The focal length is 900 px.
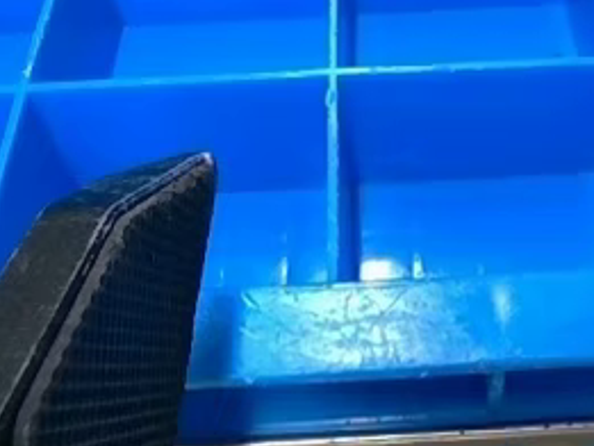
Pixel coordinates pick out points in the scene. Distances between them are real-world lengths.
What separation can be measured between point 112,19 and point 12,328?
148 mm

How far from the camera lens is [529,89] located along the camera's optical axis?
0.160 meters

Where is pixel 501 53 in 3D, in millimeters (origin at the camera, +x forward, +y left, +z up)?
(200, -47, 39)

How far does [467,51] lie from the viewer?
0.661 feet

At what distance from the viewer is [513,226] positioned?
0.176m

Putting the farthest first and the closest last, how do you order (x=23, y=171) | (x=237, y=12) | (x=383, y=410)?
(x=237, y=12) > (x=23, y=171) > (x=383, y=410)

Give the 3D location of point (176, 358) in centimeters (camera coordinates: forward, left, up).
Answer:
(9.1, 1.1, -1.3)

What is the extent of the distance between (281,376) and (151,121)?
75mm

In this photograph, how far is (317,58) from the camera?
20.7 centimetres

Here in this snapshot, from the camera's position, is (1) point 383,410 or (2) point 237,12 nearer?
(1) point 383,410

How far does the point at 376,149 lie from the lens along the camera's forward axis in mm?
175

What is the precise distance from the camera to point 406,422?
0.126 metres

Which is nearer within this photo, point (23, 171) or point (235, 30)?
point (23, 171)

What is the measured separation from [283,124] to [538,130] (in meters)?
0.049

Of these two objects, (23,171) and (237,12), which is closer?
(23,171)

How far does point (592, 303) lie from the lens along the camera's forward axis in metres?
0.107

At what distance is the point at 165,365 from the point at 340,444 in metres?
0.046

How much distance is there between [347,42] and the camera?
0.187 metres

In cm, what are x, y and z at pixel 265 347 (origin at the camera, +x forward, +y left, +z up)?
(11.0, 0.3, -1.4)

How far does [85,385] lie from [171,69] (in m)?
0.143

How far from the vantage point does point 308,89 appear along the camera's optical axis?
0.529 ft

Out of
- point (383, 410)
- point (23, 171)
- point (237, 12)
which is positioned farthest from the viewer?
point (237, 12)

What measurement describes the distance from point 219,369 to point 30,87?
0.077 metres
